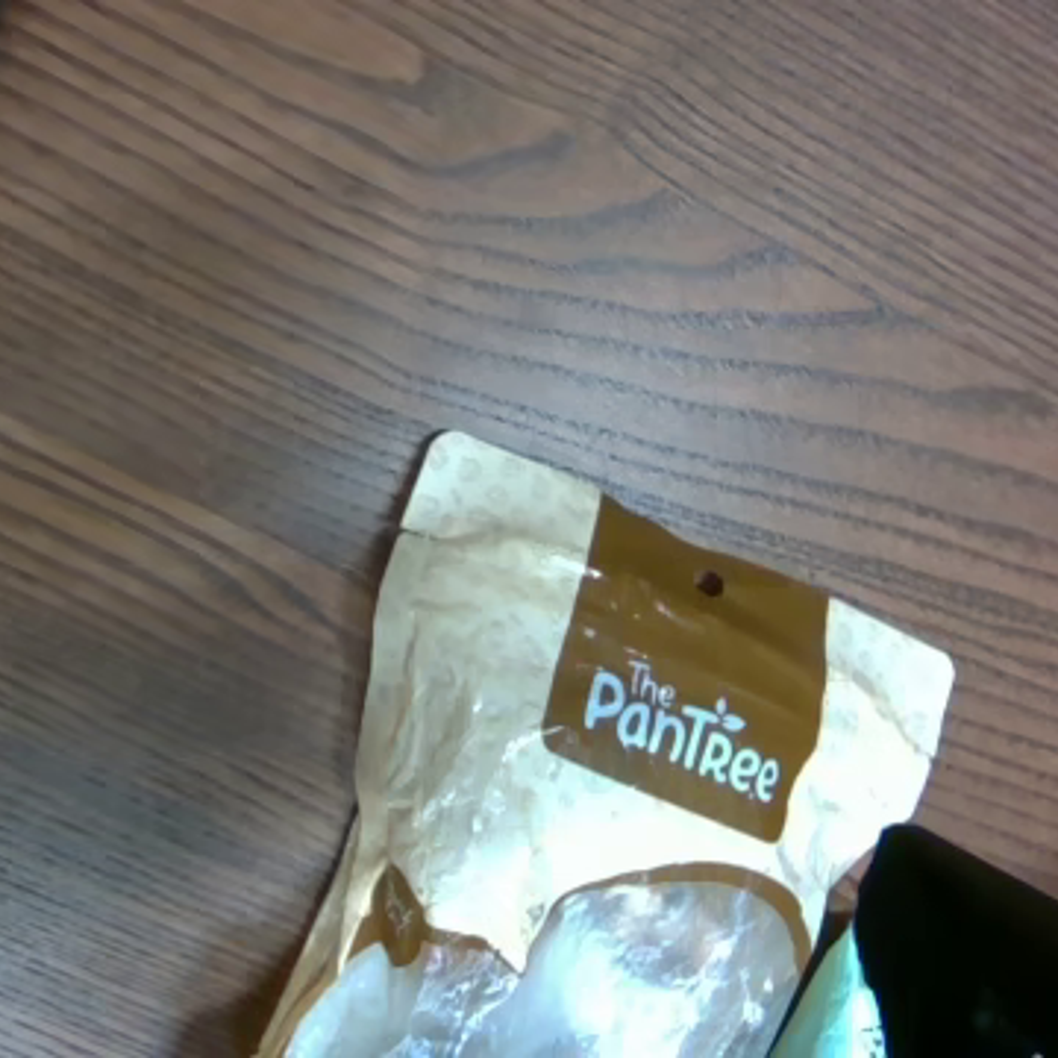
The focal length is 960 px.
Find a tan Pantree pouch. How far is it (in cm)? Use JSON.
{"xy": [653, 724], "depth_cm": 21.4}
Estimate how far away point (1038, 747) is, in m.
0.259
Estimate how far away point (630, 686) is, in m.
0.214
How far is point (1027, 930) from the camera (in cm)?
7.2
